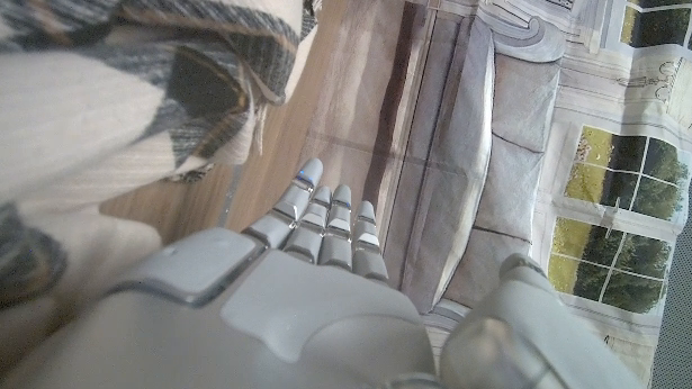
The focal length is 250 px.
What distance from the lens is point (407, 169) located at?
20.73 inches

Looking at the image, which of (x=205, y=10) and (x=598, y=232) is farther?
(x=598, y=232)

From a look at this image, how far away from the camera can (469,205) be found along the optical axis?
50.6cm

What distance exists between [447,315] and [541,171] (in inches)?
14.28

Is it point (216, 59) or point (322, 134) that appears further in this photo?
point (322, 134)

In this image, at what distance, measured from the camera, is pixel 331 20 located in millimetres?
478

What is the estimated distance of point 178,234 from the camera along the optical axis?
205 millimetres

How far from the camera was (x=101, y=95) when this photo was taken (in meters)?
0.07

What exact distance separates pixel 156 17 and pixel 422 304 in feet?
1.82

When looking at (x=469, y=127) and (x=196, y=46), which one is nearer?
(x=196, y=46)

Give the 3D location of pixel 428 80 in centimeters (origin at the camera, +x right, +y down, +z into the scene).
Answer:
(17.2, -21.8, 52.4)

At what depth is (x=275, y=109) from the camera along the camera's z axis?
0.33 meters

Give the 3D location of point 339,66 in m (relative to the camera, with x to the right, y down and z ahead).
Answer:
(-0.013, -0.251, 0.548)

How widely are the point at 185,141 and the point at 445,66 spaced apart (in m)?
0.53

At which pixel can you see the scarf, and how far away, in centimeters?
[127,119], 7.5 centimeters

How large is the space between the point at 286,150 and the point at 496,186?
422 mm

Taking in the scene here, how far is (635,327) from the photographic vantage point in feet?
1.65

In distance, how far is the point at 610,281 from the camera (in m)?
0.51
